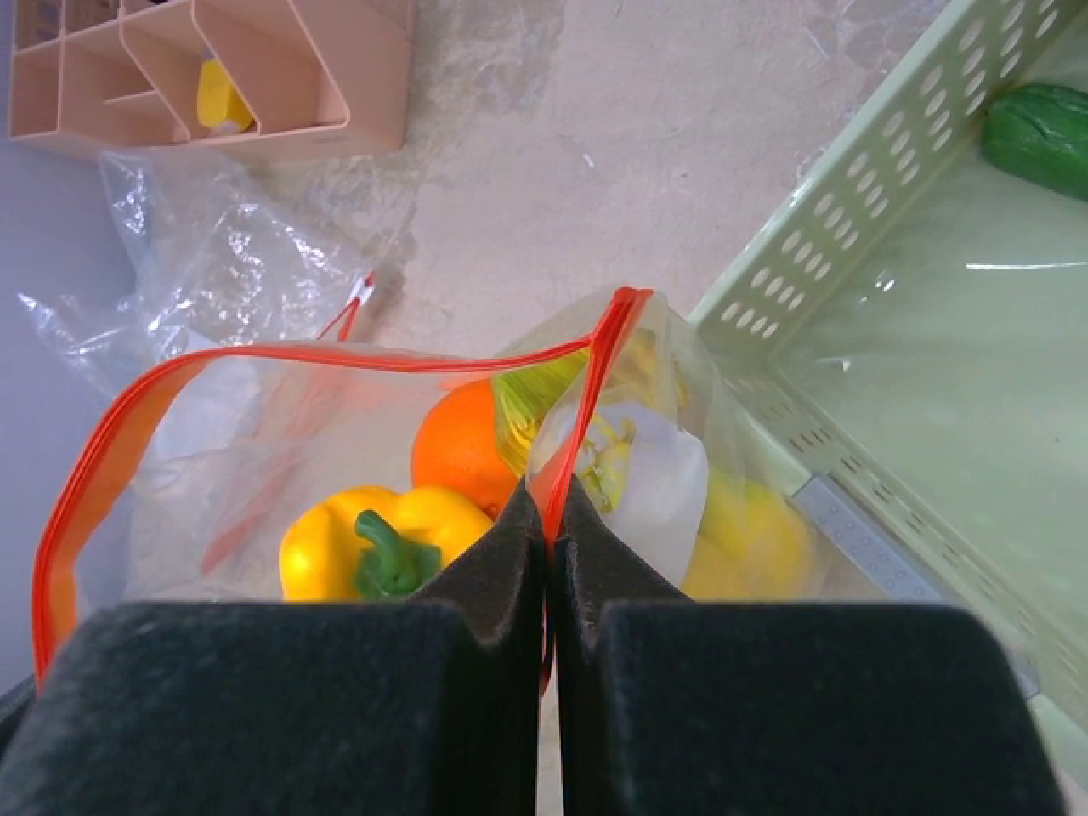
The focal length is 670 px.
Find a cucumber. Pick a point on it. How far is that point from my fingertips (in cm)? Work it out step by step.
Where the fingertips would meet: pixel (550, 488), depth ≈ 15.0 cm
Cucumber: pixel (1037, 126), depth ≈ 22.0 cm
Forward = object depth − fingertip depth = 22.0 − 15.0 = 7.0 cm
Right of the fingertips ≈ 16.2 cm
Down from the fingertips ≈ -11.3 cm
Distance = √(forward² + right² + down²) = √(7.0² + 16.2² + (-11.3)²) = 21.0 cm
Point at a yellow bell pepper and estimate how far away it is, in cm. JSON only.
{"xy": [371, 543], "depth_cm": 19.9}
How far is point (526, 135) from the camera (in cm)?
35.9
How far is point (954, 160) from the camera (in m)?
0.253
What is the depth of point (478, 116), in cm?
37.6
